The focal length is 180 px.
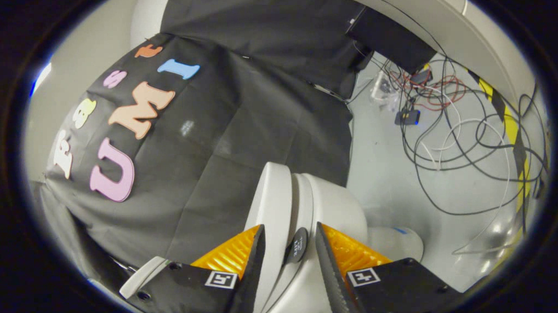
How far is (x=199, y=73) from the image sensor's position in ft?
3.004

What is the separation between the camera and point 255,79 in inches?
40.27

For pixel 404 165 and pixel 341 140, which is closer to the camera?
pixel 404 165

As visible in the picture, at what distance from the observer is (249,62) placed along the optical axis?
1.069 metres

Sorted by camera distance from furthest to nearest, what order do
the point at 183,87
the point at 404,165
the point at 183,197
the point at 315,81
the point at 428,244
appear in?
the point at 315,81 → the point at 183,87 → the point at 183,197 → the point at 404,165 → the point at 428,244

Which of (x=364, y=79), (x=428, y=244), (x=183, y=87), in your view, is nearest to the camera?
(x=428, y=244)

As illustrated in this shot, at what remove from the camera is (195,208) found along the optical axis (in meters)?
0.663

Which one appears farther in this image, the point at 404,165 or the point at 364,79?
the point at 364,79

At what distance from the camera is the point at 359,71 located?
1126mm

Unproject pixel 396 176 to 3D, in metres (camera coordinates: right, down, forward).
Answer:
(0.392, 0.078, 0.506)

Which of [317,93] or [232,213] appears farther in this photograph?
[317,93]

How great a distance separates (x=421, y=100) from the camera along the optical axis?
1.500 feet

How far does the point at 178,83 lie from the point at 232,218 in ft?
2.880

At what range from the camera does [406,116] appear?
516 mm

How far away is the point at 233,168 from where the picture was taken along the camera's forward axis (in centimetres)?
77.4

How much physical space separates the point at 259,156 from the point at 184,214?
0.453m

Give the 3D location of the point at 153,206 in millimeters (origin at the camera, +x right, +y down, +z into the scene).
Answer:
(-555, 247, 614)

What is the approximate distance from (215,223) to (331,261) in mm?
694

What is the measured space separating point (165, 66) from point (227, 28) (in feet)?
1.866

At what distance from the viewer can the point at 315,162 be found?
0.867 meters

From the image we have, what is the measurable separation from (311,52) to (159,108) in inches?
41.95

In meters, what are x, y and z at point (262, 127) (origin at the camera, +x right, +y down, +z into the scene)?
(-0.083, -0.167, 0.896)

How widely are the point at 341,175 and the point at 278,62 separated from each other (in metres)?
0.970
